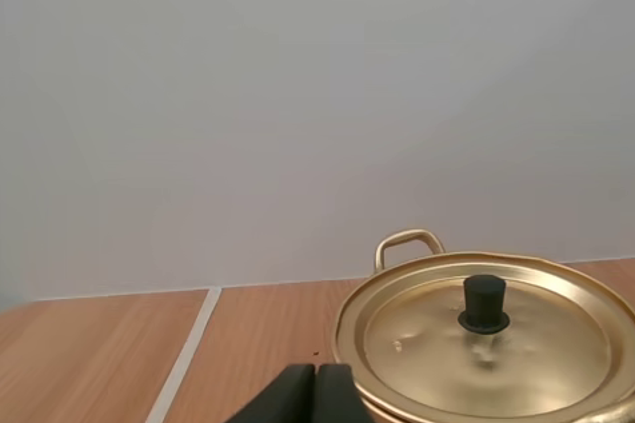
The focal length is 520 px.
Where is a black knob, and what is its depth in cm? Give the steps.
Pixel: (483, 300)
Endpoints: (483, 274), (483, 334)
Apparent span = 334 - 274 = 60 px
Real span ≈ 3.2 cm
Distance from the camera = focal length * real span / apparent span = 520 * 3.2 / 60 = 27.7 cm
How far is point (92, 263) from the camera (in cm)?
49.2
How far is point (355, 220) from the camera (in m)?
0.477
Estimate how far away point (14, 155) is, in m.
0.442
